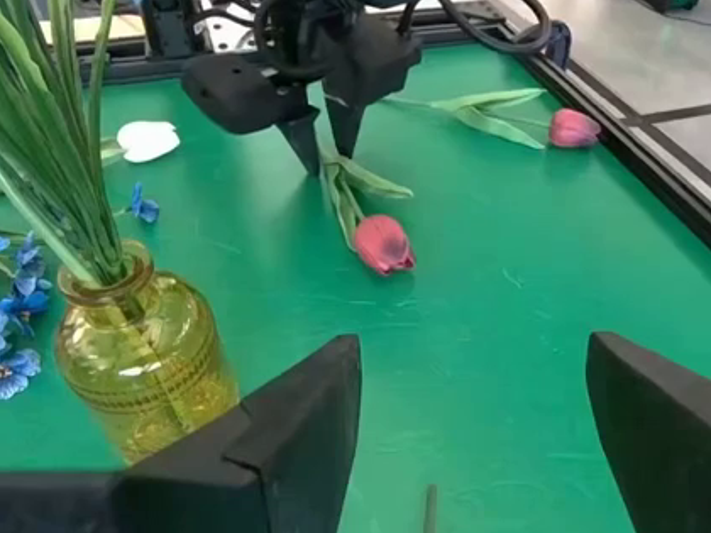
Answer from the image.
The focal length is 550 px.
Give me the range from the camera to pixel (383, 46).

Pixel (383, 46) sits about 36.6 centimeters away.

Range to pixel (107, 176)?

47.1 centimeters or so.

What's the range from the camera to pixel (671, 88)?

The depth is 231.0 centimeters.

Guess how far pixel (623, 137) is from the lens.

That's 47.6 centimeters.

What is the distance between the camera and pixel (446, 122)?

Depth: 52.2 centimeters.

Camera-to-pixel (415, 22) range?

Estimated at 68.5 centimeters.

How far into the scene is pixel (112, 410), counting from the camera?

Its depth is about 23.6 centimeters.

